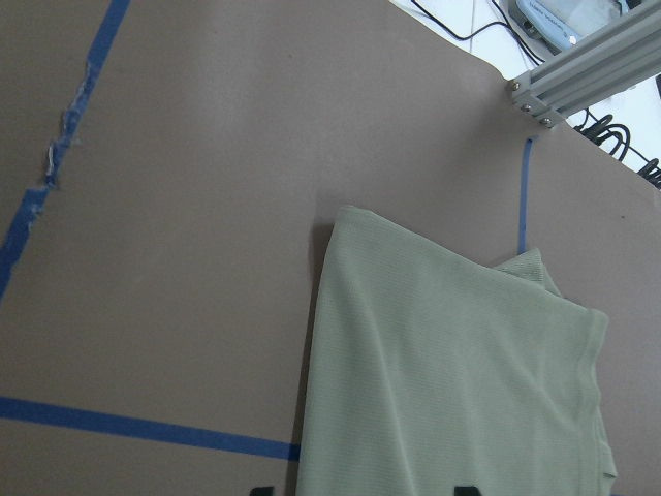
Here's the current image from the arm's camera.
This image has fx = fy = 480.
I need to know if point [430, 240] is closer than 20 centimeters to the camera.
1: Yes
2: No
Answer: 2
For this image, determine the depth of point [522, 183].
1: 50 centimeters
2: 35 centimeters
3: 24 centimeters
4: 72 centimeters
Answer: 1
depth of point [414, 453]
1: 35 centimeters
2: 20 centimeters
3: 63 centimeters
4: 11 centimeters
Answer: 1
